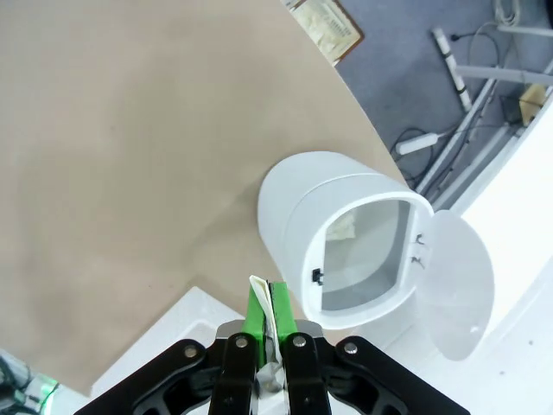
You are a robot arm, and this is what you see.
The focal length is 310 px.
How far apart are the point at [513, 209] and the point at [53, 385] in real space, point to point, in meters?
1.081 m

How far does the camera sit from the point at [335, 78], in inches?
12.2 in

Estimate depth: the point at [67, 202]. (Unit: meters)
0.277 m

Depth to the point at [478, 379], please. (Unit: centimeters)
100.0 cm

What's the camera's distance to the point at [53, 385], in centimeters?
49.1 cm

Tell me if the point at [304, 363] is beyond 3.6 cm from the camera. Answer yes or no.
Yes

